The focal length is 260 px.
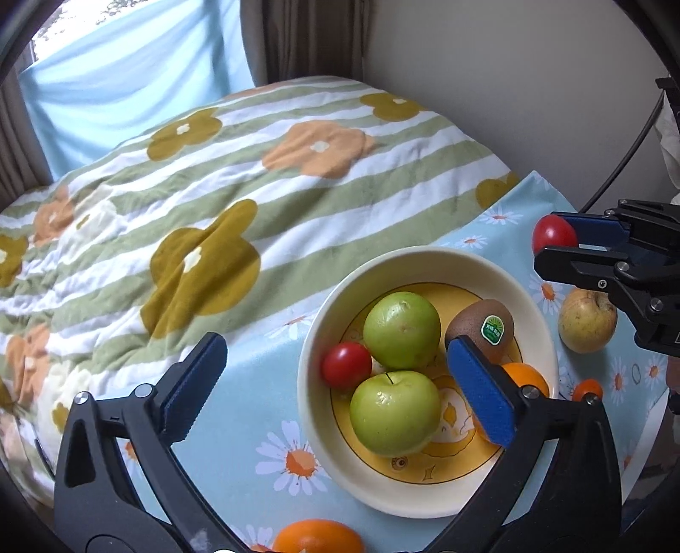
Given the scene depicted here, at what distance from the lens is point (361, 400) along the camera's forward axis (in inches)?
4.92

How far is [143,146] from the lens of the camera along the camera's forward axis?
0.61 m

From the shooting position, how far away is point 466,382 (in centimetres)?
8.7

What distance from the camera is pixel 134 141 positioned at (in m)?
0.63

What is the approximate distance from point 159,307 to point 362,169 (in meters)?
0.51

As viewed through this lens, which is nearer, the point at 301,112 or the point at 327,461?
the point at 327,461

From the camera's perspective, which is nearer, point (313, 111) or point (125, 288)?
point (125, 288)

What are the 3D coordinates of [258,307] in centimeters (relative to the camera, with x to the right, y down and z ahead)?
(-12.3, 7.2, 38.5)

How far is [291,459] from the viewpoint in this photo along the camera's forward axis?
0.14 m

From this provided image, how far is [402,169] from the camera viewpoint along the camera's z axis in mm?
578

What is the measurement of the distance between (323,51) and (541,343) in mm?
1353

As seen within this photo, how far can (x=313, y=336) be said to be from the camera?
0.16 metres

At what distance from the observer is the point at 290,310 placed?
1.282 ft

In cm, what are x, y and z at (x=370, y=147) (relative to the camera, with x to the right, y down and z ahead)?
(8.2, -28.5, 62.0)

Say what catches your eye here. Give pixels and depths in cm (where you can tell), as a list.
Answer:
- stickered kiwi [483,326]: 15.3 cm
- small red tomato [347,366]: 14.8 cm
- cream bowl [425,255]: 19.6 cm
- yellowish apple [587,319]

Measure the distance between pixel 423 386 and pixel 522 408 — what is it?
7.2cm

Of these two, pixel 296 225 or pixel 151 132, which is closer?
pixel 296 225

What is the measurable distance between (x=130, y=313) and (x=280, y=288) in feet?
1.01
